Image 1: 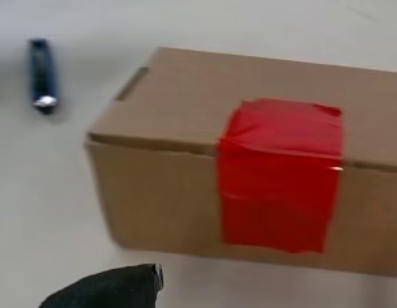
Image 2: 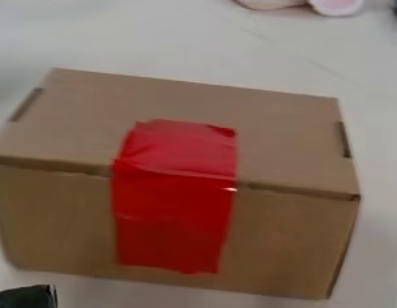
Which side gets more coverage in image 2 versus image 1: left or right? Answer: right
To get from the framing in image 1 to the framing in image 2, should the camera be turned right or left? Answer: right
